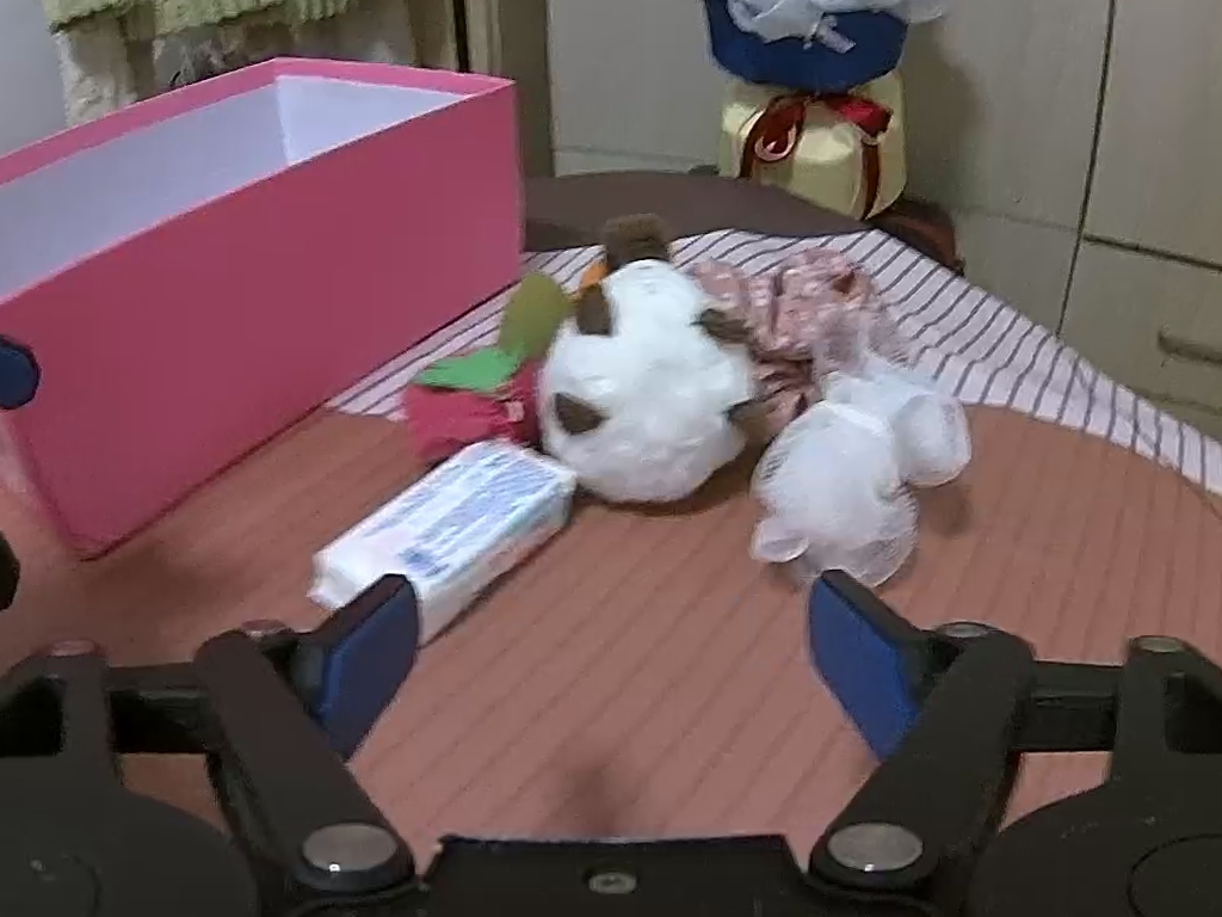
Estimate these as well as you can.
**Question:** Where the white panda plush at pixel (647, 389) currently is, that's where the pink box at pixel (203, 260) should go; what's the move in the camera's left/right, up/down and forward/back directions?
A) left by 0.163 m, up by 0.048 m and back by 0.011 m
B) left by 0.163 m, down by 0.048 m and back by 0.011 m
C) right by 0.163 m, down by 0.048 m and back by 0.011 m
D) right by 0.163 m, up by 0.048 m and back by 0.011 m
**Answer:** C

**Question:** Is the white panda plush narrower than a width of 0.099 m?
A) Yes
B) No
**Answer:** A

